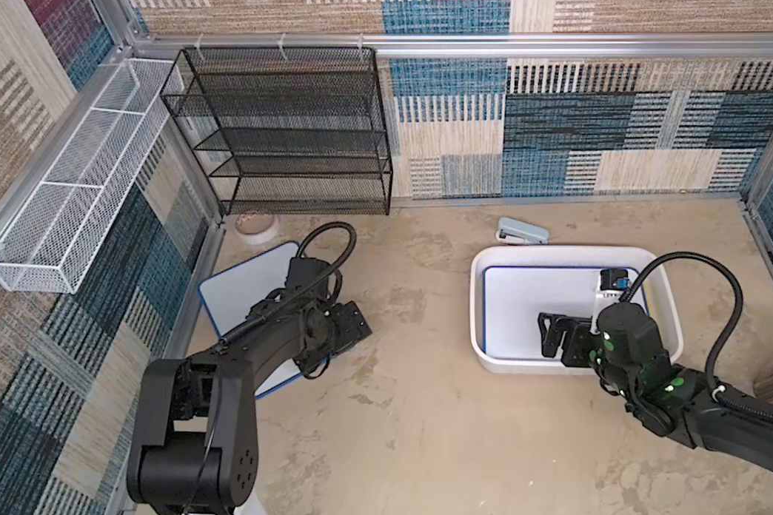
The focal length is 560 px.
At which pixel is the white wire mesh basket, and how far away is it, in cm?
(50, 243), 71.6 cm
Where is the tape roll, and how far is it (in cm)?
(251, 226), 119.2 cm
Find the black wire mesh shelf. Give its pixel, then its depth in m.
(275, 130), 1.118 m
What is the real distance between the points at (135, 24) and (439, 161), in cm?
58.7
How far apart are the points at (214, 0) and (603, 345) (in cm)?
81.0
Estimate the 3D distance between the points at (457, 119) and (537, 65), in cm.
18.9
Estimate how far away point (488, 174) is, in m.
1.220
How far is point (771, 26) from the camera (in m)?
0.970
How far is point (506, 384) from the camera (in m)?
0.947
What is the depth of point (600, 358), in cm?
74.6
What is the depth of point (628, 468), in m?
0.871
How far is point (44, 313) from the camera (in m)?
0.764
